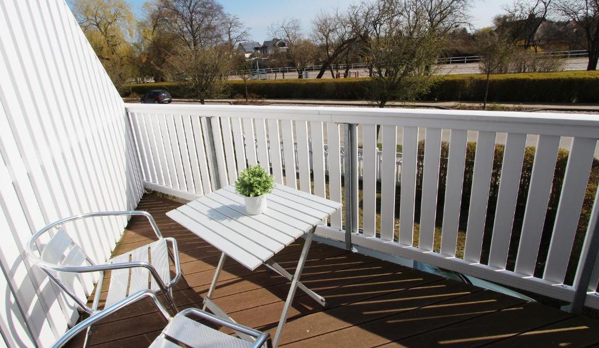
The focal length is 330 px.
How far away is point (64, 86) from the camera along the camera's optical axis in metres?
2.55

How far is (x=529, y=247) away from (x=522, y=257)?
0.29 ft

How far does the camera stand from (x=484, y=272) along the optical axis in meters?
2.16

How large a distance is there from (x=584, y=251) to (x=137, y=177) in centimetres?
423

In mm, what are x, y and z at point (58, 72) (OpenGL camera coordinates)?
(-1822, 771, -2502)

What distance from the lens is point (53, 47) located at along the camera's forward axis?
2475mm

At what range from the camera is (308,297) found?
2.20 metres

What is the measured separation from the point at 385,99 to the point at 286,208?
10.4 m

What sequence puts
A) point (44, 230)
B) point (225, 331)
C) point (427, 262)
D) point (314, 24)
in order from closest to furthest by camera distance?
point (44, 230), point (225, 331), point (427, 262), point (314, 24)

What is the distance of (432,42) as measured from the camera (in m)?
10.3

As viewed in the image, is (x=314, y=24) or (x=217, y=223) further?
(x=314, y=24)

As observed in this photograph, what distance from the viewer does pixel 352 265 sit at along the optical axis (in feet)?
8.26

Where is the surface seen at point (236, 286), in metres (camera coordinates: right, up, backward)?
(-0.45, -0.80, -2.36)

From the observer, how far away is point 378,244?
257 centimetres

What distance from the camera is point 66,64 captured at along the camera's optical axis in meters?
2.66

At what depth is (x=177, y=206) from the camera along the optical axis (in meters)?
3.91

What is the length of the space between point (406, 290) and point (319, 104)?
61.1 feet

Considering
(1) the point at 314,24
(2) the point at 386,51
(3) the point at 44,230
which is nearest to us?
(3) the point at 44,230

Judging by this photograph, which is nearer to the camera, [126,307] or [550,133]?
[550,133]

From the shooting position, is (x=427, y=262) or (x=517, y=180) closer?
(x=517, y=180)

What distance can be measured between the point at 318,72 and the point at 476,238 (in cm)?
3620

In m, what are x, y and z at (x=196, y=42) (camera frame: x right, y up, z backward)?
(-11.16, 14.25, -35.94)

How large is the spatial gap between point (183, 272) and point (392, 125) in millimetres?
1916
